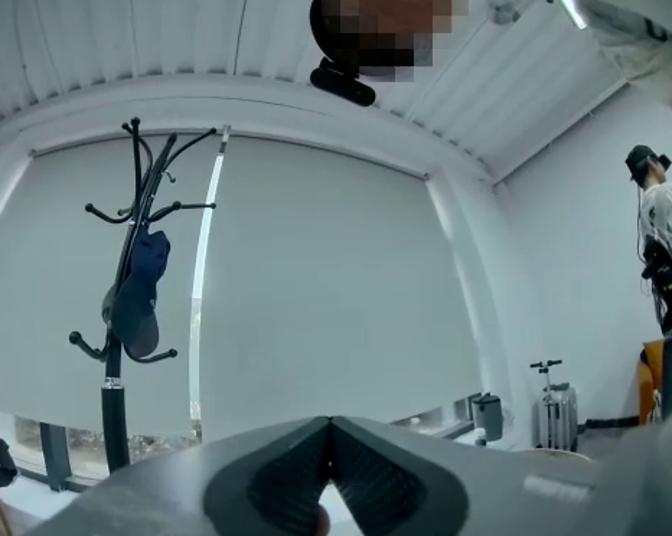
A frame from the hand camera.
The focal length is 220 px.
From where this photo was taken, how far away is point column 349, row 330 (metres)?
around 1.0 meters
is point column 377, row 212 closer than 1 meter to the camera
no
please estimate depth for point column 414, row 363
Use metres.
around 1.1 meters
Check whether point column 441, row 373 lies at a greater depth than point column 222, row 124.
no
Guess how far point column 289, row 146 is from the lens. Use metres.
around 1.5 meters
